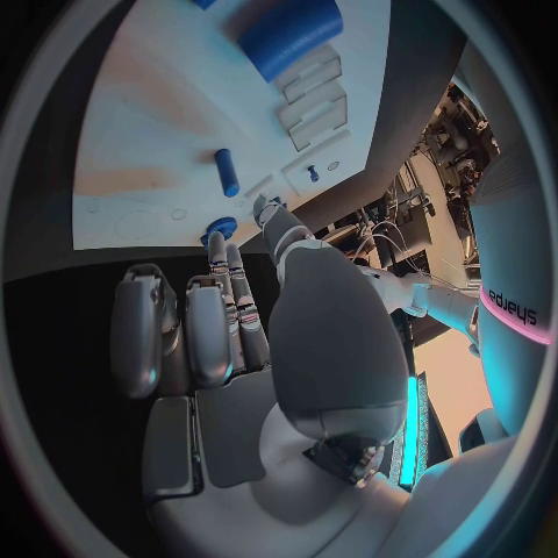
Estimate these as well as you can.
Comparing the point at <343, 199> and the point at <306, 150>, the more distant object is the point at <343, 199>.
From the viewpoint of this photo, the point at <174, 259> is 13 inches away.
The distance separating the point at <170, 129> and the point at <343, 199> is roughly 19 inches.
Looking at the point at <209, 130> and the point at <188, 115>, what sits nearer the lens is the point at <188, 115>.
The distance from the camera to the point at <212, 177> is 7 inches.
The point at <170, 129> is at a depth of 4 inches.
